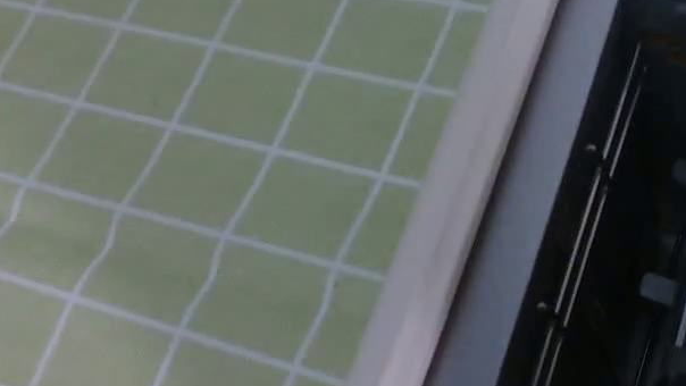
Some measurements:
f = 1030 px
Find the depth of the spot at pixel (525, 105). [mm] 208 millimetres
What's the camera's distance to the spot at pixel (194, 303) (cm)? 40.8 centimetres
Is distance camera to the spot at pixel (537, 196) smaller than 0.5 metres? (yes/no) yes
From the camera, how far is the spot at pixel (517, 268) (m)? 0.191 metres
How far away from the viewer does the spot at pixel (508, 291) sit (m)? 0.189 metres
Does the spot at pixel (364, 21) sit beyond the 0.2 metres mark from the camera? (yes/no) yes
